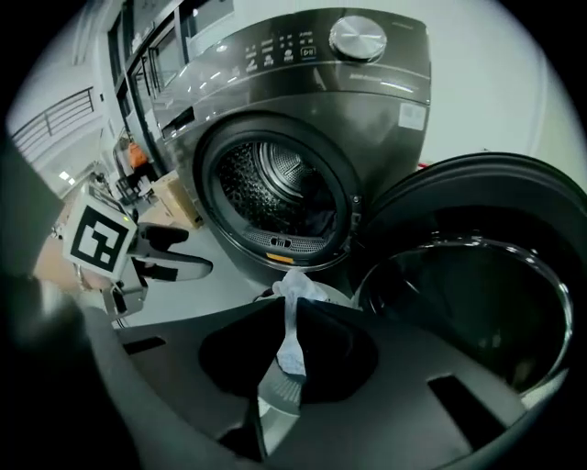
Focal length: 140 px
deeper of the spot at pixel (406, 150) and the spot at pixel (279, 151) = spot at pixel (279, 151)
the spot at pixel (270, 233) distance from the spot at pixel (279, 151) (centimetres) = 46.0
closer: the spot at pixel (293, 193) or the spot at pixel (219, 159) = spot at pixel (219, 159)
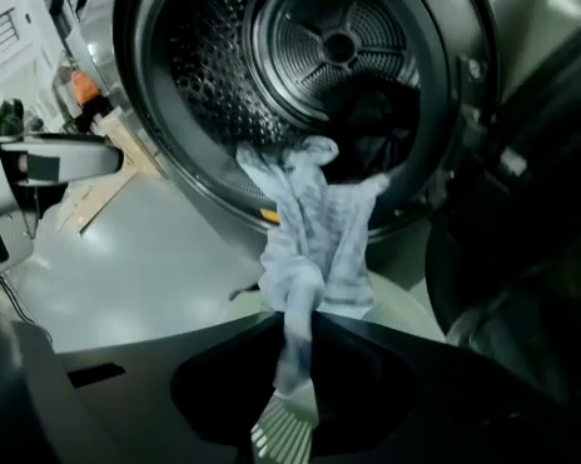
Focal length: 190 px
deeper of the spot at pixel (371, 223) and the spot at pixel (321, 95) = spot at pixel (321, 95)
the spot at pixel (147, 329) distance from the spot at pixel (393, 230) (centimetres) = 80.3
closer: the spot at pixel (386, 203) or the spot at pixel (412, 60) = spot at pixel (386, 203)
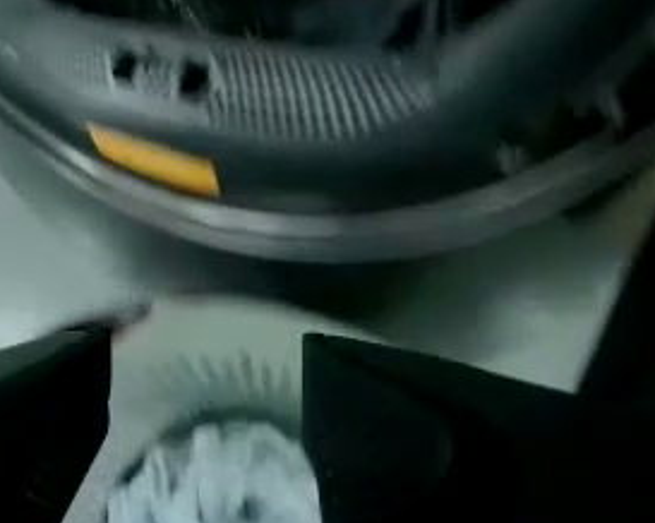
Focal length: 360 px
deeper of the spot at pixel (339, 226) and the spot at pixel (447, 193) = spot at pixel (339, 226)
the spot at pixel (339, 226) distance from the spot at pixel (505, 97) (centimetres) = 10.9
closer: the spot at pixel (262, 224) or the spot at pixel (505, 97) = spot at pixel (505, 97)
